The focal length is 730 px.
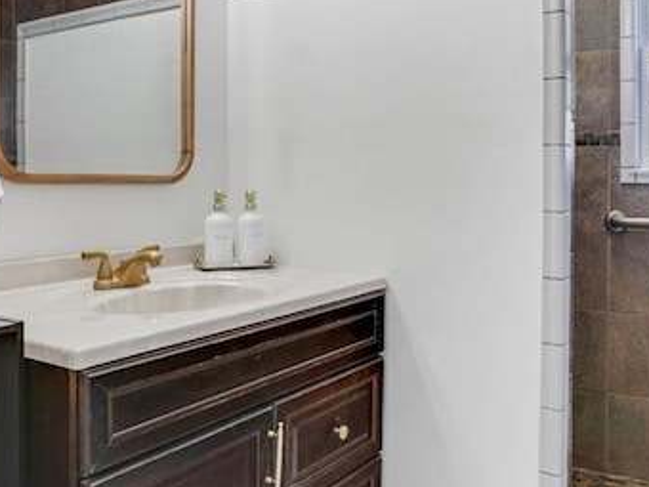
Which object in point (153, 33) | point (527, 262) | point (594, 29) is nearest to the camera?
point (527, 262)

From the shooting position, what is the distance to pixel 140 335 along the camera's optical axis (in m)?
1.32

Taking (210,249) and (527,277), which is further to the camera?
(210,249)

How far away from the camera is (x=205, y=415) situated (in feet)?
4.77

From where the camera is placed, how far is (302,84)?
2.08 m

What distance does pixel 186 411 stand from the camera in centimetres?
142

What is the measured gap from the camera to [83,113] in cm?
191

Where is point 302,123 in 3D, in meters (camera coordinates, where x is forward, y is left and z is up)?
(2.09, 0.06, 0.35)

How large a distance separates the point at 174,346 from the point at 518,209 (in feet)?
2.84

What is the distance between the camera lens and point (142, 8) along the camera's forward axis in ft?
6.68

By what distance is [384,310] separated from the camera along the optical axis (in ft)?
6.50

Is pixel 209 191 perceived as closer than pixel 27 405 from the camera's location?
No

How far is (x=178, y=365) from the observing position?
1.40 m

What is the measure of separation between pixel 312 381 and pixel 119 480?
1.69 feet

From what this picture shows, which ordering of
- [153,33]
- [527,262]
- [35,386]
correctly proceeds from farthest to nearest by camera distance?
1. [153,33]
2. [527,262]
3. [35,386]

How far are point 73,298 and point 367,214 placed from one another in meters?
0.75

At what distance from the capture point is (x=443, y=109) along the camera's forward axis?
183 centimetres

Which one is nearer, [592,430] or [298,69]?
[298,69]

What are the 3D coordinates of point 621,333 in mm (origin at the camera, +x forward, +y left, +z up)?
(2700, -1124, -341)

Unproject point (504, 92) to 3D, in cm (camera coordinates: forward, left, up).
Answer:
(173, -44, 37)

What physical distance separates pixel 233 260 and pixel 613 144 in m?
1.51

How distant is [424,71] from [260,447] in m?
0.99

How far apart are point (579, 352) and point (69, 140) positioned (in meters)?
1.99
